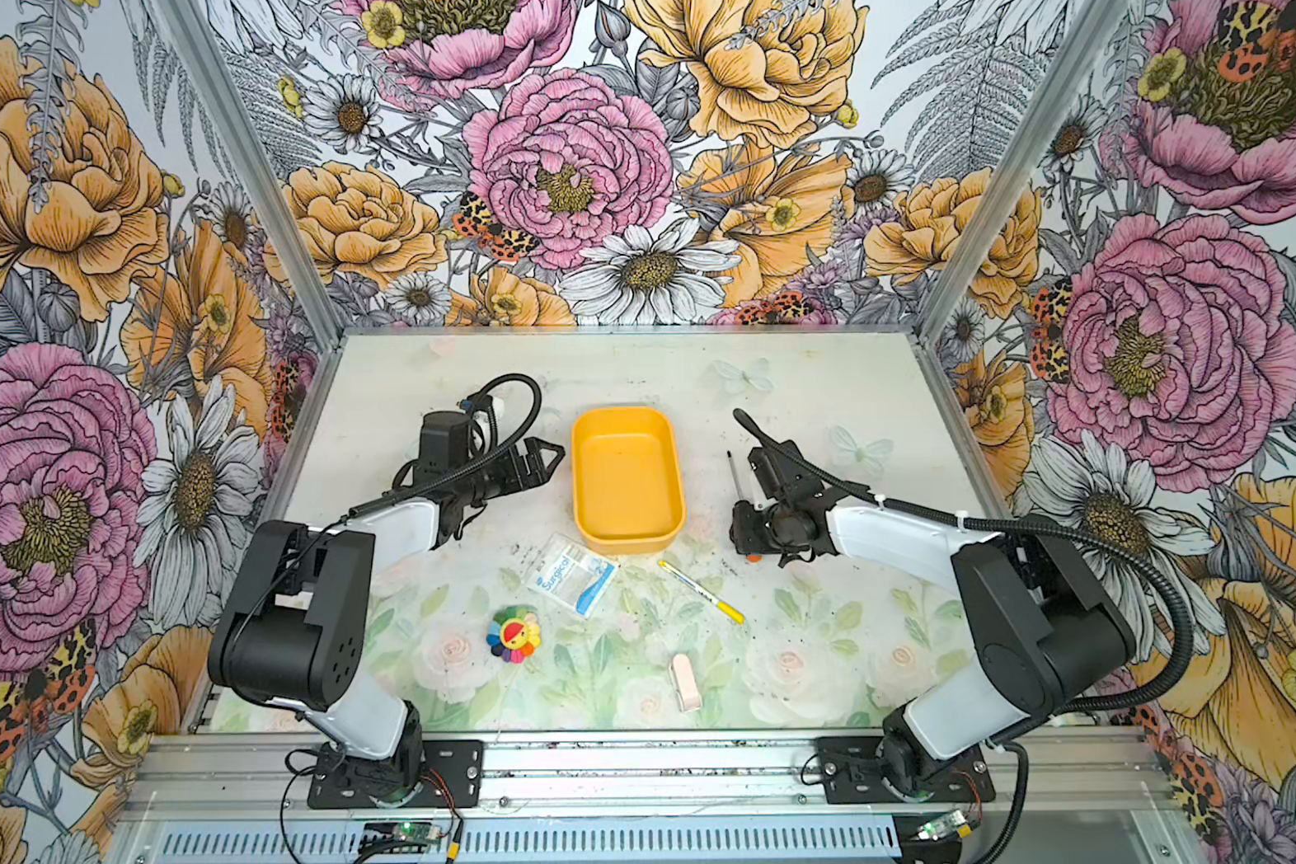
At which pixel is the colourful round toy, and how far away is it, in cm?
(514, 633), 84.9 cm
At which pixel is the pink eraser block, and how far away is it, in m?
(689, 692), 0.791 m
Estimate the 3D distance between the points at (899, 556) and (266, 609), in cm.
54.8
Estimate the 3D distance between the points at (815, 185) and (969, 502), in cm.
57.4
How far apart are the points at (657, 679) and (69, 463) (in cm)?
72.3
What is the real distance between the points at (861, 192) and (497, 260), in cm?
64.3
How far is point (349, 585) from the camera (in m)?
0.481
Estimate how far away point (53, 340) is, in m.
0.644
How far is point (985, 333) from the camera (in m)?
1.109
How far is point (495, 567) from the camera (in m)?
0.927
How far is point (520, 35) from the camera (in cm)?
86.5
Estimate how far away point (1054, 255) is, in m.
0.939
